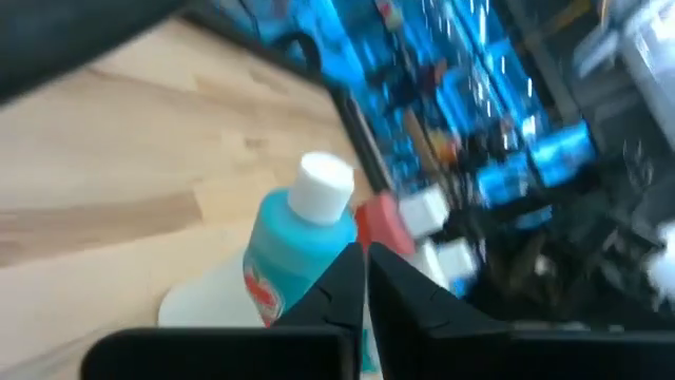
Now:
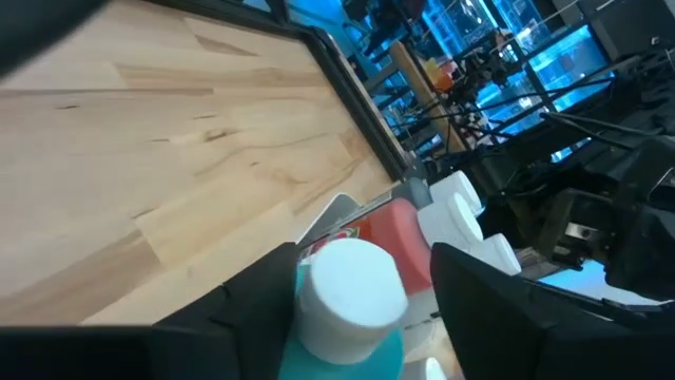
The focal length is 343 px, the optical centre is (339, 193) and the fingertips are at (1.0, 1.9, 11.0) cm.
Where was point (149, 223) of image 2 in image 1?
[200, 189]
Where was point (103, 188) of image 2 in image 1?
[176, 156]
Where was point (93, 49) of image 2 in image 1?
[177, 59]
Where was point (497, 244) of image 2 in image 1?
[458, 249]
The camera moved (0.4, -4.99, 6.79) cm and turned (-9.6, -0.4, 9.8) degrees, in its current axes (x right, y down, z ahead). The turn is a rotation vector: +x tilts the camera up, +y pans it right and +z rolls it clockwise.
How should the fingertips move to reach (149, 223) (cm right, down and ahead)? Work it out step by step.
Same point in image 1: (200, 189)
Lens distortion: small
With the camera's turn undone = (200, 189) rotated by (9.6, 0.4, -9.8) degrees = (198, 155)
Disparity in y = 155 - 223 = -68 px
Pixels from centre = 155 - 193 = -38 px
Depth = (focal length * move down - pixels from centre * move ahead) / disparity = (343 * (-4.99) - (-38) * 6.79) / (-68) = (-1711.57 - (-258.02)) / (-68) = -1453.55 / (-68) = 21.4 cm
Right of the camera = (x - centre x) * depth / focal length = (149 - 339) * 21.4 / 343 = -11.9 cm
Down from the camera = (y - centre y) * depth / focal length = (223 - 193) * 21.4 / 343 = 1.9 cm
Offset = (right, down, depth) - fingertips = (-11.9, 1.9, 21.4) - (1.0, 1.9, 11.0) = (-12.9, 0.0, 10.4) cm
Would the fingertips close on that exact spot? no
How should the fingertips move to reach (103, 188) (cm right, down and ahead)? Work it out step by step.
Same point in image 1: (176, 156)
Lens distortion: small
With the camera's turn undone = (176, 156) rotated by (9.6, 0.4, -9.8) degrees = (166, 126)
Disparity in x = 166 - 103 = 63 px
Pixels from centre = 166 - 339 = -173 px
Depth = (focal length * move right - pixels from centre * move ahead) / disparity = (343 * 0.4 - (-173) * 6.79) / 63 = (137.2 - (-1174.67)) / 63 = 1311.87 / 63 = 20.8 cm
Right of the camera ~ -14.5 cm
Down from the camera ~ -0.3 cm
Offset = (right, down, depth) - fingertips = (-14.5, -0.3, 20.8) - (1.0, 1.9, 11.0) = (-15.5, -2.2, 9.8) cm
Would the fingertips close on that exact spot? no
